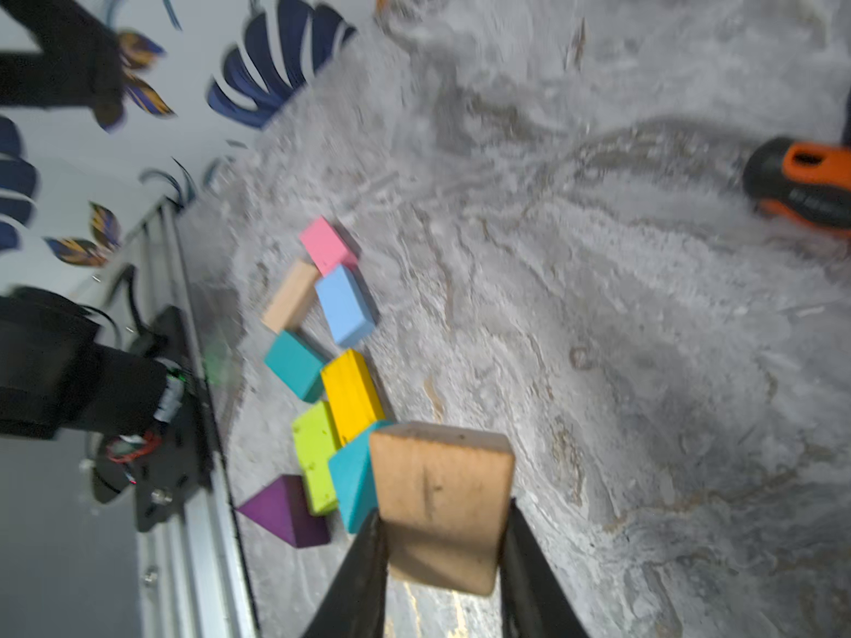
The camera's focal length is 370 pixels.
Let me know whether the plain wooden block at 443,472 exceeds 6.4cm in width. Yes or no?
no
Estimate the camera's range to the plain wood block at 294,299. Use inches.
11.6in
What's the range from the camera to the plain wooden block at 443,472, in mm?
79mm
